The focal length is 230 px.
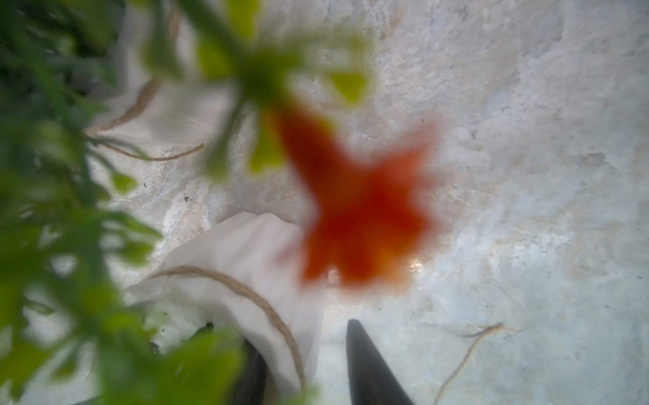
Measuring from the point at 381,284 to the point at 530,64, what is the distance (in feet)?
0.51

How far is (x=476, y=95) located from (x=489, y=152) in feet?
0.11

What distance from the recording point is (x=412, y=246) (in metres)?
0.16

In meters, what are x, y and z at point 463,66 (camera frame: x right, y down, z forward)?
(0.092, -0.076, 0.136)

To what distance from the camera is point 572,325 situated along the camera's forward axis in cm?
15.4

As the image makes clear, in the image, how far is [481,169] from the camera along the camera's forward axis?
0.14m

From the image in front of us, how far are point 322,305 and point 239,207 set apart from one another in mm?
95

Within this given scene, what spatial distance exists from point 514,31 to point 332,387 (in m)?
0.26

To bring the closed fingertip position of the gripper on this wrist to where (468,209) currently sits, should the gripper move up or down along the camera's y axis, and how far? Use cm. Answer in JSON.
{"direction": "up", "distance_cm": 4.7}

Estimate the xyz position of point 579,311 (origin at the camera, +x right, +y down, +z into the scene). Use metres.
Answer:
(0.179, 0.067, 0.151)

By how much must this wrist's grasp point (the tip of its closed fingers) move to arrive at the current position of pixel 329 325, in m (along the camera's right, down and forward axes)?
(0.014, 0.040, 0.084)

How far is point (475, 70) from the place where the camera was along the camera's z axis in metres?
0.14

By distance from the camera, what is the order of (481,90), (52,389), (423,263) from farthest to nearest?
(52,389)
(423,263)
(481,90)

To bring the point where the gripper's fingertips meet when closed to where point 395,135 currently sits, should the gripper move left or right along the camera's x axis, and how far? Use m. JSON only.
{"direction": "right", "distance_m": 0.055}

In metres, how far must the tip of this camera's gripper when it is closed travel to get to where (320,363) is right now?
0.12

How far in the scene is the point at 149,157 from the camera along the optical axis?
0.574 ft

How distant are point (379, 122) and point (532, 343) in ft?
0.59

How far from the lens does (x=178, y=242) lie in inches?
7.31

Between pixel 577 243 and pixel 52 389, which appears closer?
pixel 577 243

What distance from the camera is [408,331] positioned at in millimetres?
171

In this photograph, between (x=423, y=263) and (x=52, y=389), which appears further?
(x=52, y=389)

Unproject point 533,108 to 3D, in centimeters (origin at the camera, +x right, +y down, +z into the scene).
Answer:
(13.2, -5.2, 13.5)

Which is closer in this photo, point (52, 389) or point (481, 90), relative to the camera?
point (481, 90)

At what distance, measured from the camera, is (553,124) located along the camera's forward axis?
135mm

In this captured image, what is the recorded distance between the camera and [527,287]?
154 mm

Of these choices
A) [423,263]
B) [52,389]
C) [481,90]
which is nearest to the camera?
[481,90]
